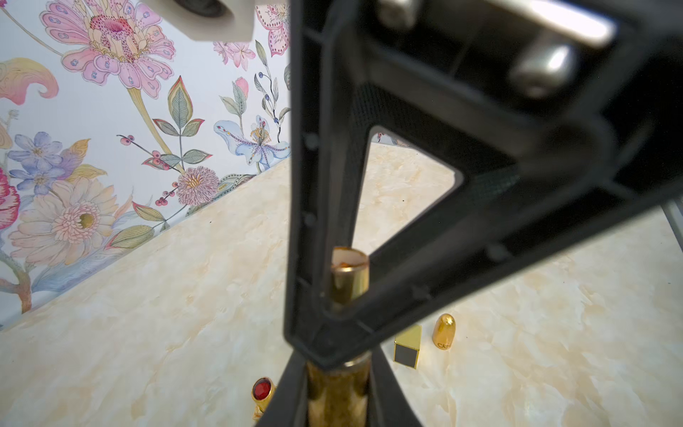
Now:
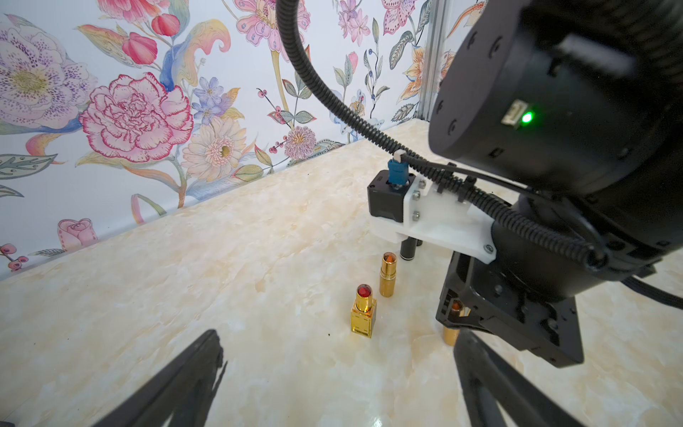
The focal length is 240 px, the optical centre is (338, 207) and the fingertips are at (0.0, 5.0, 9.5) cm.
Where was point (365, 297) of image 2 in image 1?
[263, 396]
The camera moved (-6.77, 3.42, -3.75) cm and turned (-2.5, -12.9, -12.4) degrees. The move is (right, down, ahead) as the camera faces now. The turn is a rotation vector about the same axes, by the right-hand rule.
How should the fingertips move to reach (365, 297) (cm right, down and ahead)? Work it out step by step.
In image 1: (263, 396)
Lens distortion: small
Without the rotation = (263, 396) rotated by (2.5, 12.9, 12.4) degrees = (286, 356)
Disparity in x = 286 - 365 = -79 px
Pixels from centre = 286 - 338 = -52 px
Depth = (focal length * move right - pixels from centre * move ahead) / disparity = (240 * (-6.77) - (-52) * (-3.75)) / (-79) = (-1624.8 - 195) / (-79) = -1819.8 / (-79) = 23.0 cm
Right of the camera ~ 2.6 cm
Down from the camera ~ 8.1 cm
Offset = (right, down, depth) - fingertips = (2.6, 8.1, 23.0) - (0.0, 5.0, 9.5) = (2.6, 3.1, 13.5) cm
Between the fingers? no
